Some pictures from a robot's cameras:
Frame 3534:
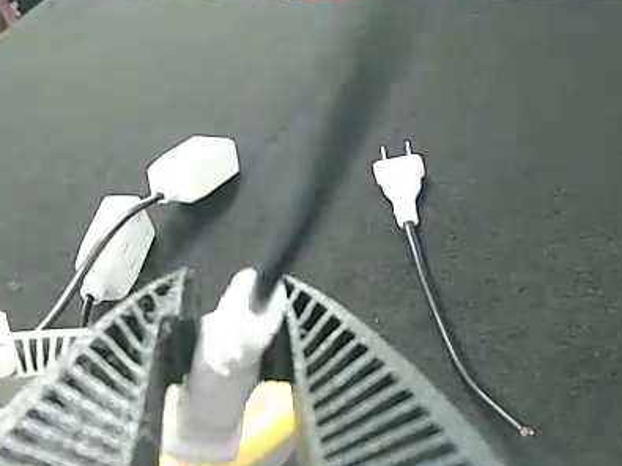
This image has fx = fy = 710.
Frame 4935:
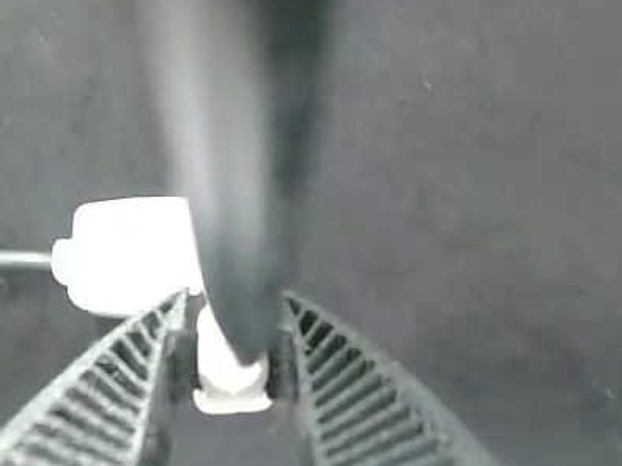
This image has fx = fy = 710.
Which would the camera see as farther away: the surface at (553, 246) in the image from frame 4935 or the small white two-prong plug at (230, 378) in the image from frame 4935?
For the surface at (553, 246) in the image from frame 4935 versus the small white two-prong plug at (230, 378) in the image from frame 4935, the deeper object is the surface at (553, 246) in the image from frame 4935.

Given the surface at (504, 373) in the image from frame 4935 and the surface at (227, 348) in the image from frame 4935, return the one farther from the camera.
Comparing the surface at (227, 348) in the image from frame 4935 and the surface at (504, 373) in the image from frame 4935, the more distant object is the surface at (504, 373) in the image from frame 4935.

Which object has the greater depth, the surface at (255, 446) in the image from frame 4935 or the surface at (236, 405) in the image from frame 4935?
Between the surface at (255, 446) in the image from frame 4935 and the surface at (236, 405) in the image from frame 4935, the greater distance from the camera belongs to the surface at (255, 446) in the image from frame 4935.

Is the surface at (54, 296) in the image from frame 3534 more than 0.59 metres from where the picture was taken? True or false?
false

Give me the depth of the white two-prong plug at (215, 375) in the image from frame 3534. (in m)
The camera is separated from the white two-prong plug at (215, 375) in the image from frame 3534 by 0.114 metres.

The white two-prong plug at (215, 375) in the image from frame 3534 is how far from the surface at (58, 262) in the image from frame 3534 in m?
The real-world distance between the surface at (58, 262) in the image from frame 3534 and the white two-prong plug at (215, 375) in the image from frame 3534 is approximately 0.293 metres.

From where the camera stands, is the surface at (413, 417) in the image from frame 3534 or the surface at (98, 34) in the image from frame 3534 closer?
Weighing the surface at (413, 417) in the image from frame 3534 against the surface at (98, 34) in the image from frame 3534 for camera distance, the nearer is the surface at (413, 417) in the image from frame 3534.

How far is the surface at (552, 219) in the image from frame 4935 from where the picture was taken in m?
From where the picture was taken, the surface at (552, 219) in the image from frame 4935 is about 0.196 metres away.

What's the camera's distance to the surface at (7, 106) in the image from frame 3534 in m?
Seen from the camera, the surface at (7, 106) in the image from frame 3534 lies at a depth of 0.552 metres.

